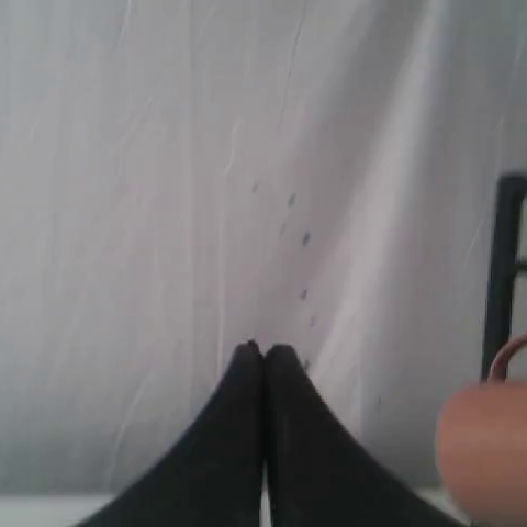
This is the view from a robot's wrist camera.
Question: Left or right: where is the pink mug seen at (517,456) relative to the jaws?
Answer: right

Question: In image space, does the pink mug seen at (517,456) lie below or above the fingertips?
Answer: below

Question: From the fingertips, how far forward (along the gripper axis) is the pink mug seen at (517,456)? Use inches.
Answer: approx. 5.8 inches

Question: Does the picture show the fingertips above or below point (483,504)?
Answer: above

